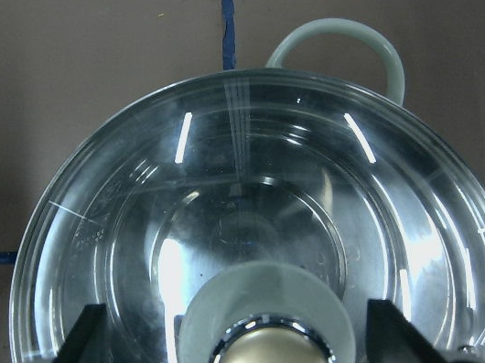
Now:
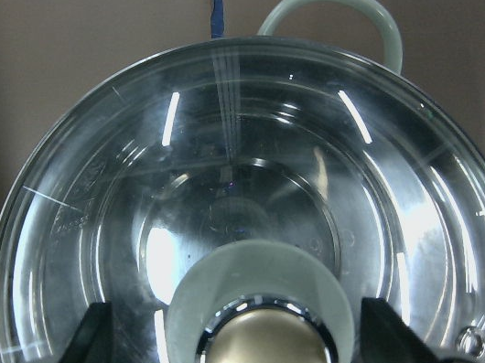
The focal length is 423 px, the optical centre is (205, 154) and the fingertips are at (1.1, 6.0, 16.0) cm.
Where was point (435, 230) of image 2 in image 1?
[436, 251]
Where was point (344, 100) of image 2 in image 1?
[350, 127]
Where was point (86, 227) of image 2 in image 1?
[101, 241]
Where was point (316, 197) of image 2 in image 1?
[322, 214]
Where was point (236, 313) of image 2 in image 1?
[245, 330]
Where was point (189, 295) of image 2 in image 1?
[201, 312]
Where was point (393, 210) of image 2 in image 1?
[396, 229]
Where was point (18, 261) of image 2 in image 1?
[40, 275]
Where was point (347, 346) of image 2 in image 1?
out of view
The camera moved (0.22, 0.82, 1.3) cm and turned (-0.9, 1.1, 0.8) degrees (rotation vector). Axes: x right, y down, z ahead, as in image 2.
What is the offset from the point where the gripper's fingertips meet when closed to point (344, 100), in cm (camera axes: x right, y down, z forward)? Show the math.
In image 1: (350, 127)
Lens distortion: small
Corrected for the turn = (350, 127) rotated by (0.9, -1.1, -0.8) degrees = (341, 119)
Shift in y = 119 - 100 = 19 px
Pixels from centre = 119 - 154 = -35 px
Depth = (focal length * move down - pixels from centre * move ahead) / shift = (423 * 0.82 - (-35) * 1.3) / 19 = (346.86 - (-45.5)) / 19 = 392.36 / 19 = 20.7 cm
Right of the camera = (x - centre x) * depth / focal length = (344 - 205) * 20.7 / 423 = 6.8 cm
Down from the camera = (y - centre y) * depth / focal length = (100 - 154) * 20.7 / 423 = -2.6 cm
From the fingertips = (right, down, depth) - fingertips = (6.8, -2.6, 20.7) - (1.1, 6.0, 16.0) = (5.7, -8.6, 4.7) cm
If I closed now, would that point be between the fingertips? no
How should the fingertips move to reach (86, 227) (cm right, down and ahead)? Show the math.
In image 1: (101, 241)
Lens distortion: small
Corrected for the turn = (101, 241) rotated by (0.9, -1.1, -0.8) degrees = (94, 236)
Shift in y = 236 - 227 = 9 px, too small to triangulate
Depth by eye ~ 24.5 cm
Right of the camera = (x - centre x) * depth / focal length = (86 - 205) * 24.5 / 423 = -6.9 cm
Down from the camera = (y - centre y) * depth / focal length = (227 - 154) * 24.5 / 423 = 4.2 cm
From the fingertips = (right, down, depth) - fingertips = (-6.9, 4.2, 24.5) - (1.1, 6.0, 16.0) = (-8.0, -1.8, 8.5) cm
If I closed now, would that point be between the fingertips? no
